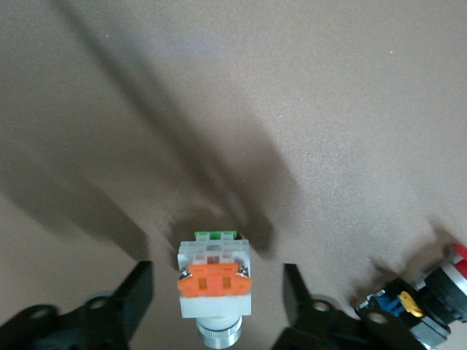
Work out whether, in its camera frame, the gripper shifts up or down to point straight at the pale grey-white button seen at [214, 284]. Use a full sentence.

Pointing the TCP at the pale grey-white button seen at [214, 284] means moving it in the image up.

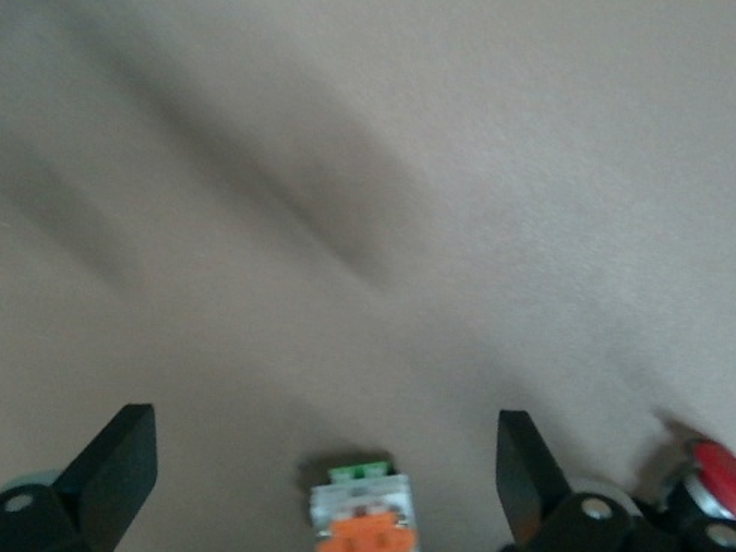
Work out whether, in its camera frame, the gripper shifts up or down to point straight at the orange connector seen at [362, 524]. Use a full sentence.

Pointing the TCP at the orange connector seen at [362, 524] means moving it in the image down.

